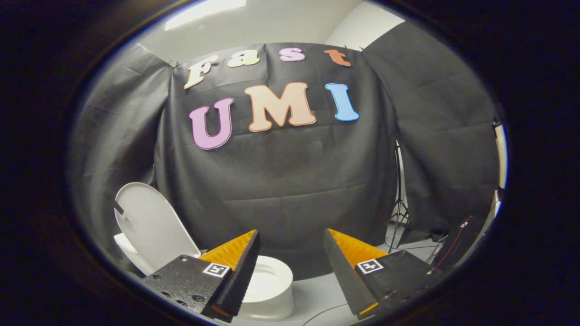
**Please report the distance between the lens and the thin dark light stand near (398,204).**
The thin dark light stand near (398,204) sits about 86.1 cm away.

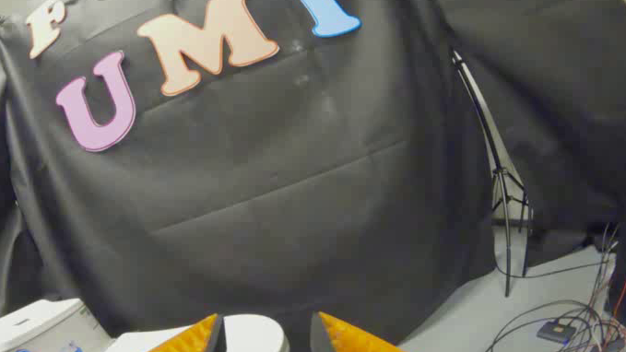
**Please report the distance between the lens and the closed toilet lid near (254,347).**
The closed toilet lid near (254,347) sits about 41.1 cm away.

